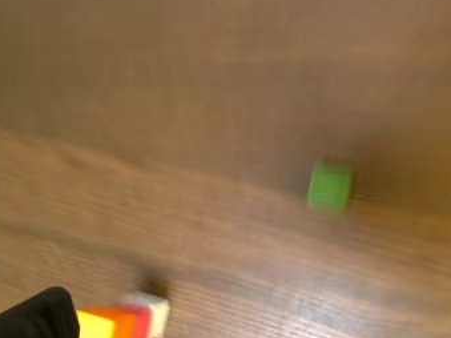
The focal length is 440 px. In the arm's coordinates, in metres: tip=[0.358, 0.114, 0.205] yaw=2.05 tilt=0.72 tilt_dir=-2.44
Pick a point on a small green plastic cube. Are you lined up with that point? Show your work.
Small green plastic cube: at (330, 185)
Where the gripper would land, going straight down: (341, 286)
Error right in the image ~ -0.005 m
Error up in the image ~ 0.068 m
Image right, in the arm's axes = (cos(yaw), sin(yaw)) = (cos(2.05), sin(2.05)) = (-0.461, 0.887)
Image up, in the arm's axes = (-sin(yaw), cos(yaw)) = (-0.887, -0.461)
Move = error right * image right + error up * image up = -0.005 * (-0.461, 0.887) + 0.068 * (-0.887, -0.461) = (-0.058, -0.036) m
Target = tip + move = (0.358, 0.114) + (-0.058, -0.036) = (0.300, 0.078) m
Length of the move = sqrt((-0.058)**2 + (-0.036)**2) = 0.068 m
Lined up (within 0.02 m)? 0.068 >= 0.02, so no
